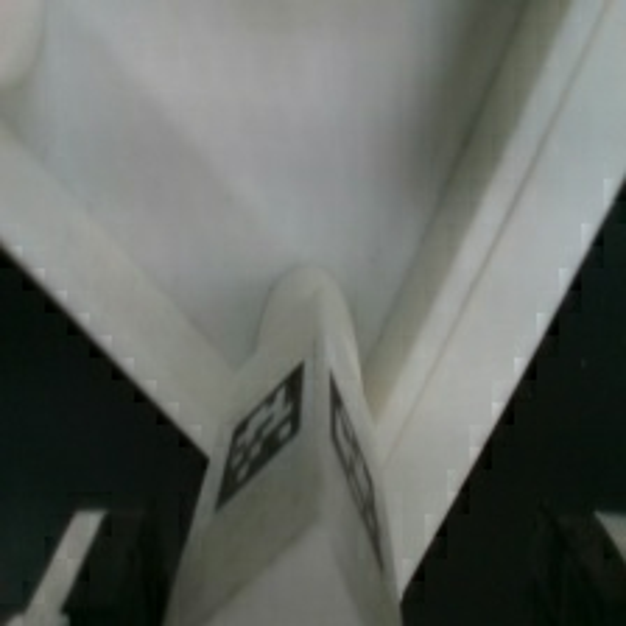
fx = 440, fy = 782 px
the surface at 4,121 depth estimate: 14.5 centimeters.
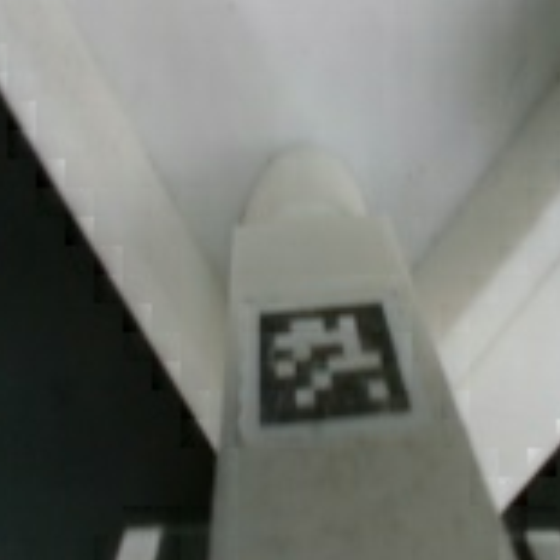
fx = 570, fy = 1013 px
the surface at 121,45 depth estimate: 13.5 centimeters.
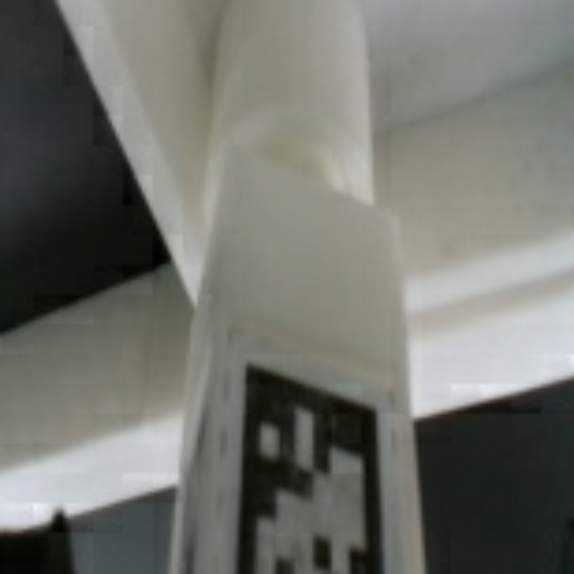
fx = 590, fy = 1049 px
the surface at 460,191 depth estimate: 13.0 centimeters.
